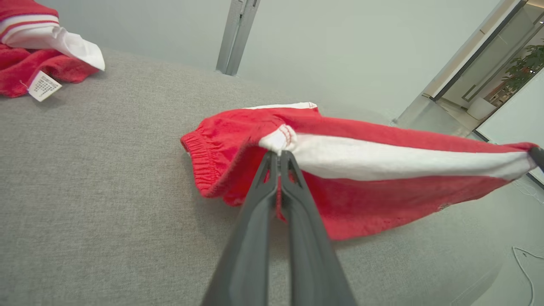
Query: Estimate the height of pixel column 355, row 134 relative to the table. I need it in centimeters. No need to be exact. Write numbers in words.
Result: Fourteen centimetres
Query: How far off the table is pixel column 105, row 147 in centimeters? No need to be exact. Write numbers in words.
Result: Zero centimetres
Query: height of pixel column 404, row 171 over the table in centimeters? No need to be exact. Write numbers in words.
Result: Thirteen centimetres
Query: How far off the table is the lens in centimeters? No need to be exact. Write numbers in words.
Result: Nineteen centimetres
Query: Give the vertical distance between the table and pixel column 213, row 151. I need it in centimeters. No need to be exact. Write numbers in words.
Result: Four centimetres
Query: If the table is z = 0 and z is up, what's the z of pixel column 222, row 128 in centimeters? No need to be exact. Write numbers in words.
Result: Five centimetres
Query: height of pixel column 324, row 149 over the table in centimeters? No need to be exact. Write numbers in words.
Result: Thirteen centimetres
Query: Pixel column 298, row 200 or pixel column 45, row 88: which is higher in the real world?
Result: Pixel column 298, row 200
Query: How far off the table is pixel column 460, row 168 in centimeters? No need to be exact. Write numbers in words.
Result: Fourteen centimetres
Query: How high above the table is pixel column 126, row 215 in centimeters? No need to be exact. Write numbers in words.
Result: Zero centimetres
